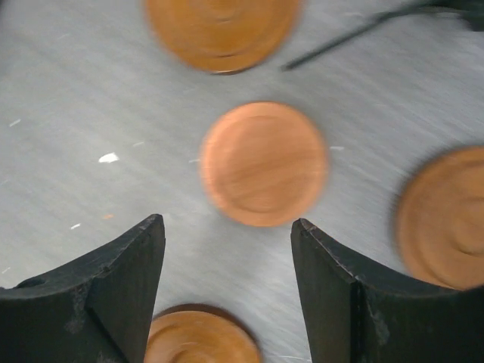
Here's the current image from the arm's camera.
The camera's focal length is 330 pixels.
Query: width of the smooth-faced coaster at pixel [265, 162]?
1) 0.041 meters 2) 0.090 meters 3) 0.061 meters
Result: 2)
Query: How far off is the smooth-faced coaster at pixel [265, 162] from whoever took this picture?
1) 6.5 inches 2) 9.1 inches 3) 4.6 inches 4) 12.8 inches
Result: 2)
